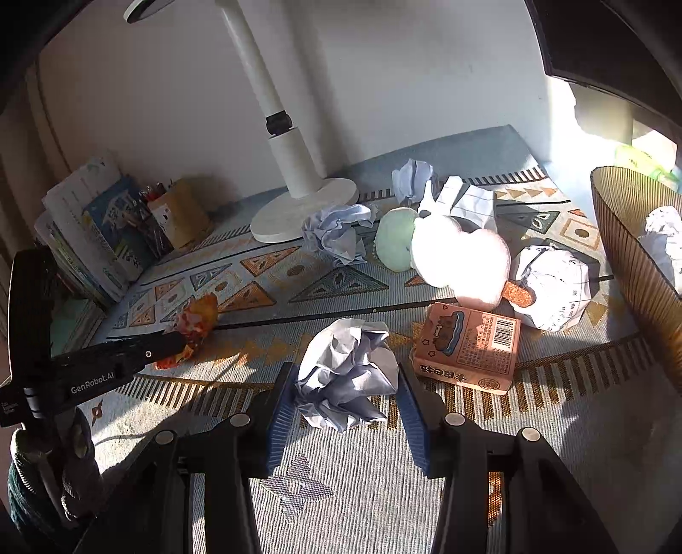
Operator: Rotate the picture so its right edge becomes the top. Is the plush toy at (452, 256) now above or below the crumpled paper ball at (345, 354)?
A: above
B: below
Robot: A: above
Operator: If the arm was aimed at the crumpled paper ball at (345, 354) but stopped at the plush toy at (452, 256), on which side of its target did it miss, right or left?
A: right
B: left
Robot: A: right
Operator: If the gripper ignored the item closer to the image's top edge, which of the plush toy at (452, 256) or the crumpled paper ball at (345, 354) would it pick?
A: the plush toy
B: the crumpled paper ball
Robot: B: the crumpled paper ball
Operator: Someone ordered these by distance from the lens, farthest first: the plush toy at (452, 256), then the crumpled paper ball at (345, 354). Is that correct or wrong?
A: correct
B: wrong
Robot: A: correct
